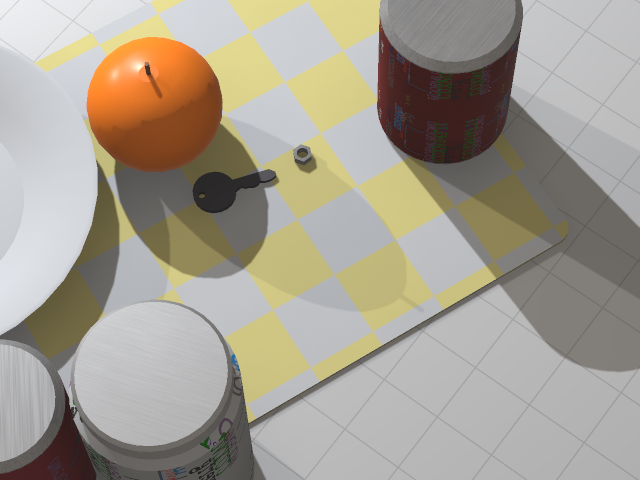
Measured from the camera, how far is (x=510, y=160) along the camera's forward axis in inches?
40.45

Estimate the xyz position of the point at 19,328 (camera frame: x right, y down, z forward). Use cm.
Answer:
(-16.2, 4.8, 98.9)

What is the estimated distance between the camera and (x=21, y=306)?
972mm

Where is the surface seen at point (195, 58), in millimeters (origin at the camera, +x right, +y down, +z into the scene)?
(-67, -98, 992)

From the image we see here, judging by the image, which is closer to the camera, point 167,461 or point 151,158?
point 167,461

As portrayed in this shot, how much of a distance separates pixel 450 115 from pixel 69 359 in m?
0.242

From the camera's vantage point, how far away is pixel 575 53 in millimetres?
1058

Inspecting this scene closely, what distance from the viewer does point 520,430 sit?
0.963 m

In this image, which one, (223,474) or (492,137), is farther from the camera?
(492,137)

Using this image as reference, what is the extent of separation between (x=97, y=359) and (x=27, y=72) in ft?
0.863

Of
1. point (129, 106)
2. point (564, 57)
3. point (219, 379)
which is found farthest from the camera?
point (564, 57)

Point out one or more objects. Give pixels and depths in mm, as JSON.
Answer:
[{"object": "nut", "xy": [298, 151], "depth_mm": 1029}, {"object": "jar", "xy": [160, 397], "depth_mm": 816}]

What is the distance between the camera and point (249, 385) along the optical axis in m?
0.973

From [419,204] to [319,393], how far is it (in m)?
0.124

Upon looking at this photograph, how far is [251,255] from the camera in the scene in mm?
1005

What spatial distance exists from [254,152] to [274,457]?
179 mm

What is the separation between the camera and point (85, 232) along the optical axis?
38.86 inches

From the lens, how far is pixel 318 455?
95.9cm
